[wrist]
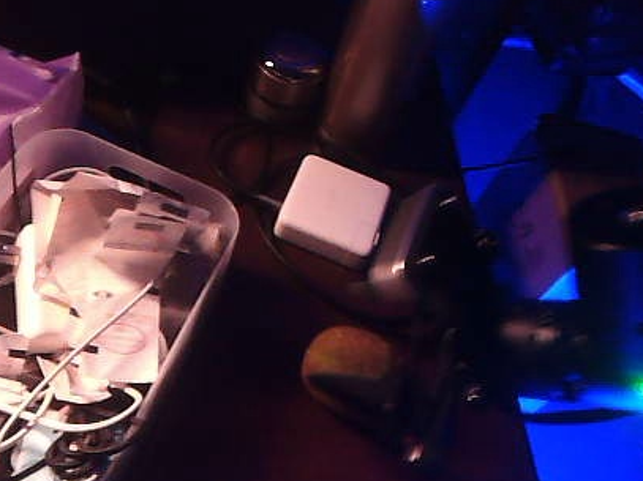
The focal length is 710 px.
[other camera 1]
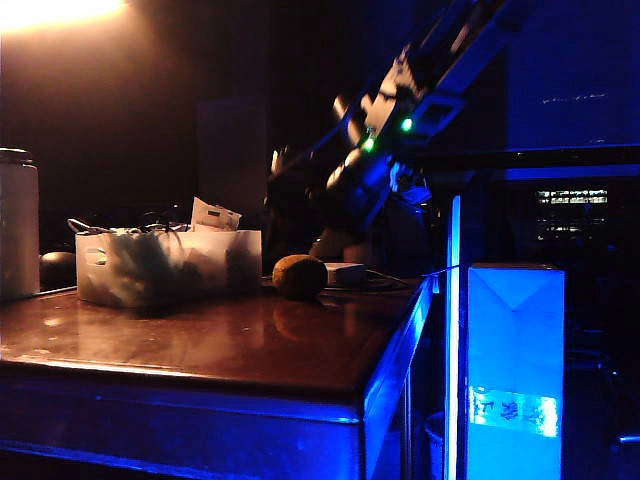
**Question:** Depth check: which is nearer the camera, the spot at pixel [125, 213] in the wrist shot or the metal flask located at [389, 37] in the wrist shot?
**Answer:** It looks like the spot at pixel [125, 213] in the wrist shot is nearer.

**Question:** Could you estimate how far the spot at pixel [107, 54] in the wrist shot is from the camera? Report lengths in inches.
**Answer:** 24.9 in or so.

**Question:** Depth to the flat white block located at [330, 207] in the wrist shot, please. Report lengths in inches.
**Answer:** I'd estimate 22.6 in.

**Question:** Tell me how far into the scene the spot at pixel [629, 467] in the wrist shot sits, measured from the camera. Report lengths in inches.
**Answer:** Roughly 57.3 in.

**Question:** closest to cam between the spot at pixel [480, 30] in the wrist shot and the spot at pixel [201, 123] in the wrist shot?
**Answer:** The spot at pixel [201, 123] in the wrist shot sits closer.

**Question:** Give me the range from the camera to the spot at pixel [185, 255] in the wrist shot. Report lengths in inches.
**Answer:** 18.4 in from the camera.

